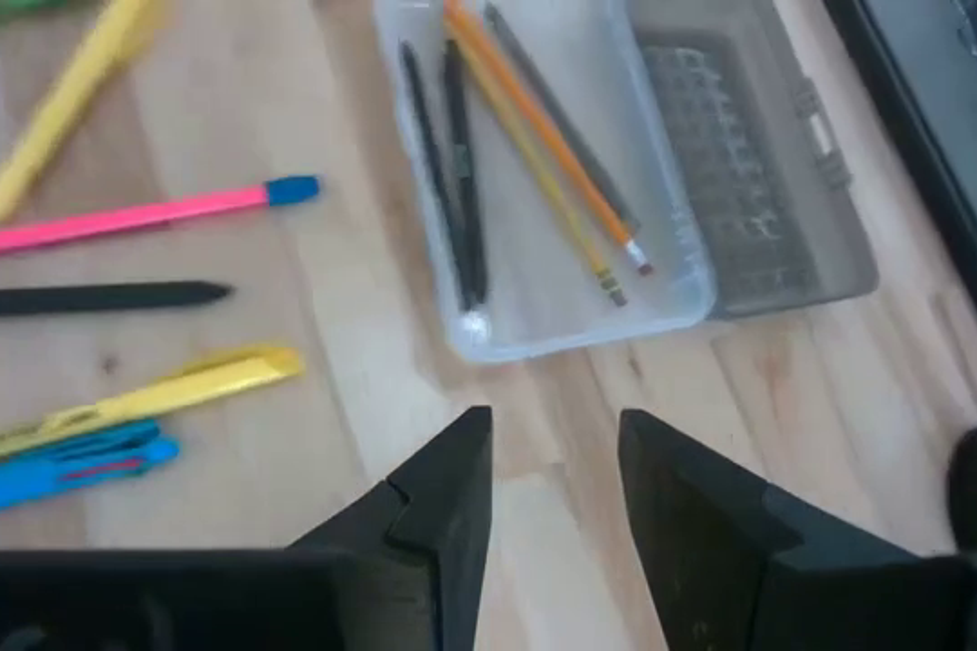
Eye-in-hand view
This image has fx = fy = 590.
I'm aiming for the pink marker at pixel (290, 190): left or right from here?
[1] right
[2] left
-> 2
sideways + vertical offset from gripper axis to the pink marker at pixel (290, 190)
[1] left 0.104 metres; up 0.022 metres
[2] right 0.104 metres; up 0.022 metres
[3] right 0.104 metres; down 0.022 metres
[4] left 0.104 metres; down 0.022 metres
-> 1
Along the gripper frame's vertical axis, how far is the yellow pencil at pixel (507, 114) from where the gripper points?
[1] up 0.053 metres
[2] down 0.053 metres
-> 1
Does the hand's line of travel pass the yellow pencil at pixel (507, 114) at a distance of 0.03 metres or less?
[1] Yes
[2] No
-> 2
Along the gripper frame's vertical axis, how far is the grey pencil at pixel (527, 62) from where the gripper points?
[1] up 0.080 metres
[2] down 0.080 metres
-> 1
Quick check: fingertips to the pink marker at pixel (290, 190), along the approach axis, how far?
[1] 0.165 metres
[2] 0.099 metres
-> 1
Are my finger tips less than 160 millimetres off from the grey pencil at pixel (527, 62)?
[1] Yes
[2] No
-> 2
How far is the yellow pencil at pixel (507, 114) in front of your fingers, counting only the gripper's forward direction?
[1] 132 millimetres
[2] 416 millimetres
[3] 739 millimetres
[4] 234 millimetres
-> 4
